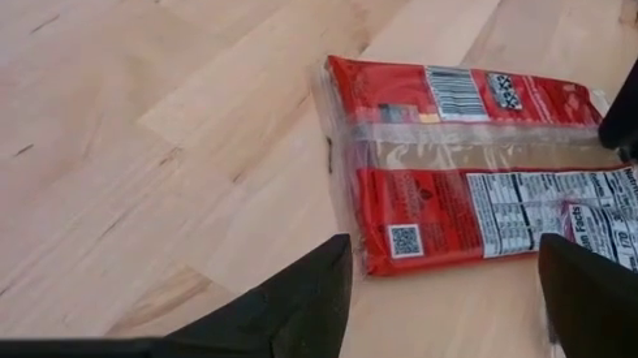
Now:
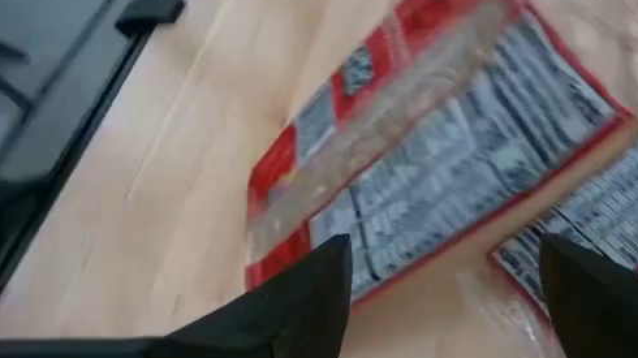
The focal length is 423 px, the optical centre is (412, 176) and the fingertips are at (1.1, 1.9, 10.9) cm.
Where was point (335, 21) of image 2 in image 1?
[427, 6]
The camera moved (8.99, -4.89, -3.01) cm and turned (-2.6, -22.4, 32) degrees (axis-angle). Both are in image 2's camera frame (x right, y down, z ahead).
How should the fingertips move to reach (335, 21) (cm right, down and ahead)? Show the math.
Match in image 1: (427, 6)
Lens distortion: small
With the camera's turn undone = (427, 6) rotated by (2.6, 22.4, -32) degrees = (487, -52)
Parallax in x = 487 − 335 = 152 px
Pixels from centre = 487 − 412 = 75 px
Depth = (focal length × move right − pixels from centre × move ahead) ÷ parallax = (423 × 8.99 − 75 × (-3.01)) ÷ 152 = (3802.77 − (-225.75)) ÷ 152 = 4028.52 ÷ 152 = 26.5 cm
Right of the camera = (x − centre x) × depth ÷ focal length = (335 − 412) × 26.5 ÷ 423 = -4.8 cm
Down from the camera = (y − centre y) × depth ÷ focal length = (21 − 176) × 26.5 ÷ 423 = -9.7 cm
From the fingertips = (right, down, depth) − fingertips = (-4.8, -9.7, 26.5) − (1.1, 1.9, 10.9) = (-5.9, -11.6, 15.6) cm
Between the fingers? no
